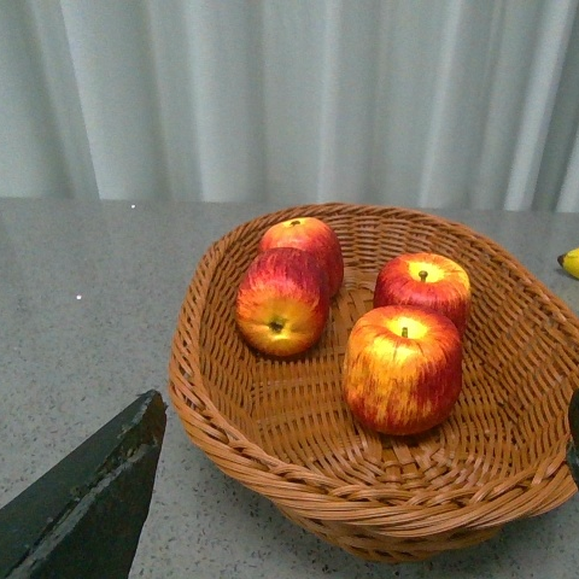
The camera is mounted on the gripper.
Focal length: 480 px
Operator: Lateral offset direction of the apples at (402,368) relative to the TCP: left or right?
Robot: Right.
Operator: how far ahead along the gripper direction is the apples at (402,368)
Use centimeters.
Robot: About 11.5 cm.
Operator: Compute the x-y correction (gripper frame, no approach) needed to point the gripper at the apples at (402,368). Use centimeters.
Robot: 3.5 cm to the right, 8.3 cm down.
